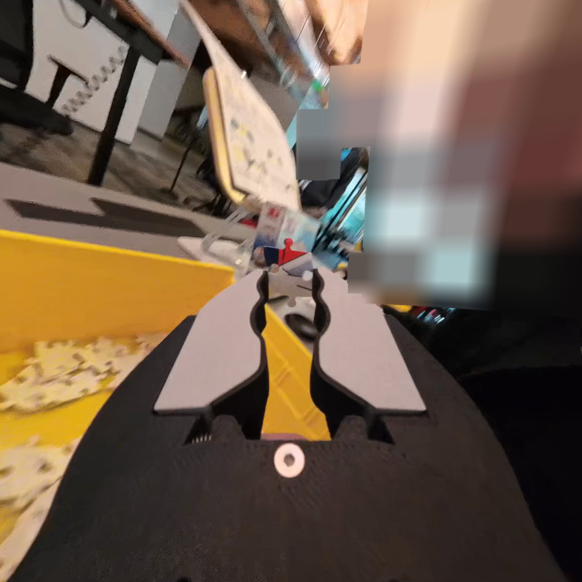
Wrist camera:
| more remote of pixel (59,331) and pixel (511,324) | pixel (511,324) |
| more remote of pixel (338,263) and pixel (124,175) | pixel (338,263) |
| more remote of pixel (163,72) and pixel (535,393) | pixel (163,72) |
| distance from camera to pixel (289,516) | 4 cm |
| pixel (535,393) distance from pixel (59,331) | 42 cm |
| pixel (124,175) / pixel (163,72) distance | 359 cm |
